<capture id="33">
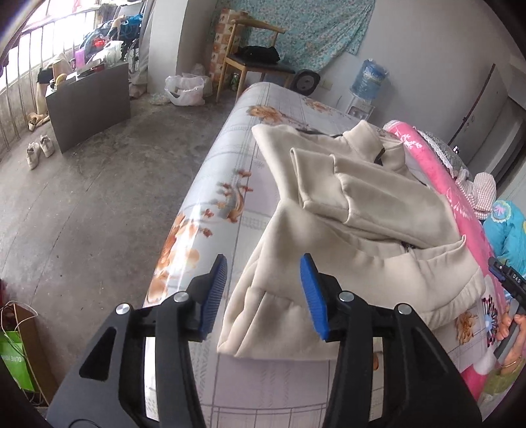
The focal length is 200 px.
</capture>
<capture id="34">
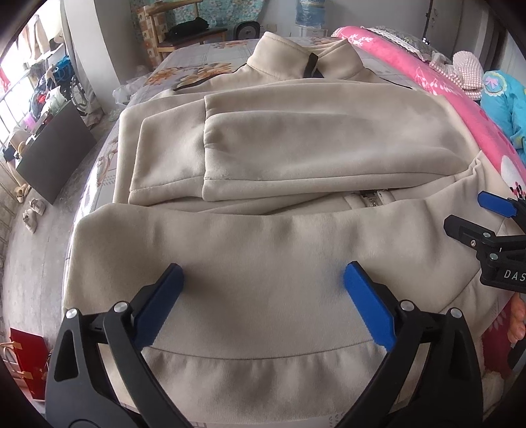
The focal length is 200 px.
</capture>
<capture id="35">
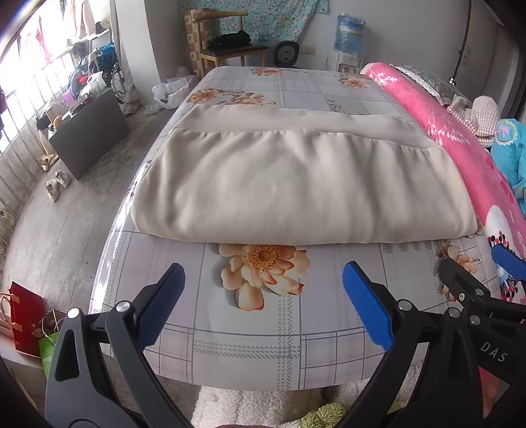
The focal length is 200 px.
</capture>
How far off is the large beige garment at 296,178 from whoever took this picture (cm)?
It's roughly 21.1 centimetres from the lens.
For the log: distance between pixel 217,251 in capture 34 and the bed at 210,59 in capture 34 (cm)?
Straight line: 42.7 centimetres.
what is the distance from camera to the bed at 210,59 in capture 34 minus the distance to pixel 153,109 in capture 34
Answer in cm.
The gap is 15.2 centimetres.
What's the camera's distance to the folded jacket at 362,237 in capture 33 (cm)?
I'd say 23.1 centimetres.
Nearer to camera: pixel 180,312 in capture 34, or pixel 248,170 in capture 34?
That would be pixel 180,312 in capture 34.
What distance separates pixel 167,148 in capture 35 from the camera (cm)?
Roughly 24.8 centimetres from the viewpoint.
